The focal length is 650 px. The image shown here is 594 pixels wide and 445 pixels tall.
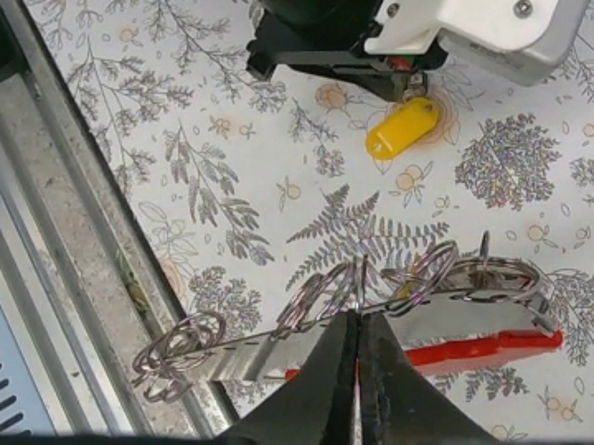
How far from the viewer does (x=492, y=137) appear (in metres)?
0.380

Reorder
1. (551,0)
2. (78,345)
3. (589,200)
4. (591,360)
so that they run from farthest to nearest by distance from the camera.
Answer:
(78,345), (589,200), (591,360), (551,0)

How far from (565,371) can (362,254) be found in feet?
0.427

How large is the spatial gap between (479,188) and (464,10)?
0.184 meters

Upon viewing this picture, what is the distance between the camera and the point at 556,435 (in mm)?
329

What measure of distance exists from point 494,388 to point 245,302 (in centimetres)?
14.9

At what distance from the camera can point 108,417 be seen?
374mm

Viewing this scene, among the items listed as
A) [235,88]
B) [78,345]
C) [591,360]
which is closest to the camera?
[591,360]

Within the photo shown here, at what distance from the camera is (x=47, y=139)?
43.0cm

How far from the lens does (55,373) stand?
1.269ft

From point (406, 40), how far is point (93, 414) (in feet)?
0.900

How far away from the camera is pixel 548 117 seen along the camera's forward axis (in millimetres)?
377

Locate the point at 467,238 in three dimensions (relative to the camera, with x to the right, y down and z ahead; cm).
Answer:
(9.9, 0.9, 36.6)

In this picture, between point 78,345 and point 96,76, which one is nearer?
point 78,345

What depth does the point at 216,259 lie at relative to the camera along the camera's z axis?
38.9 centimetres

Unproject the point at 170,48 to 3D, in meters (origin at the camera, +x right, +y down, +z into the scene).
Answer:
(-0.081, -0.113, 0.433)

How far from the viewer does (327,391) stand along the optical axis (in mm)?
96

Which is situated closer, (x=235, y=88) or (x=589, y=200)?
(x=589, y=200)

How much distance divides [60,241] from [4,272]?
3.9cm

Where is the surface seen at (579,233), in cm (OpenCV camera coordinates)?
(16.2, 0.6, 35.6)

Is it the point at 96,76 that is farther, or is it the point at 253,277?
the point at 96,76

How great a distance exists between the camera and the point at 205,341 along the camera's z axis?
1.221 feet
